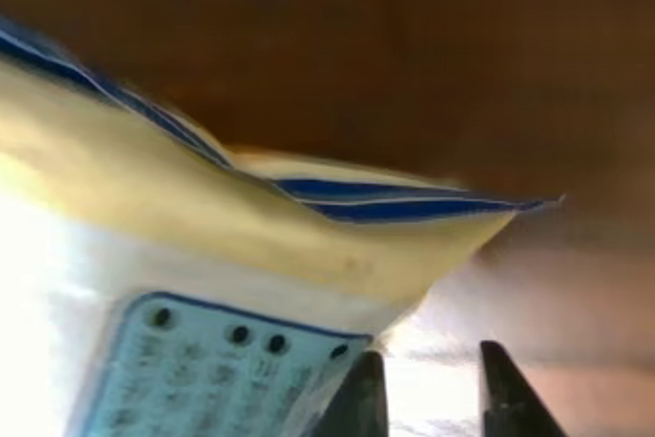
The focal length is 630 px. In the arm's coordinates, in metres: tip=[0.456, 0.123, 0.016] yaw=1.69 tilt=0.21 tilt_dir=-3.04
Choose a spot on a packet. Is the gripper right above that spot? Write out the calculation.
Packet: pixel (107, 292)
Where the gripper would land: (412, 332)
Error right in the image ≈ -0.053 m
Error up in the image ≈ 0.011 m
Image right, in the arm's axes = (cos(yaw), sin(yaw)) = (cos(1.69), sin(1.69)) = (-0.119, 0.993)
Image up, in the arm's axes = (-sin(yaw), cos(yaw)) = (-0.993, -0.119)
Move = error right × image right + error up × image up = -0.053 × (-0.119, 0.993) + 0.011 × (-0.993, -0.119) = (-0.005, -0.054) m
Goal = tip + move = (0.456, 0.123) + (-0.005, -0.054) = (0.451, 0.069) m
Distance to move = √((-0.005)² + (-0.054)²) = 0.054 m
Lined up (within 0.02 m)? 0.054 ≥ 0.02, so no
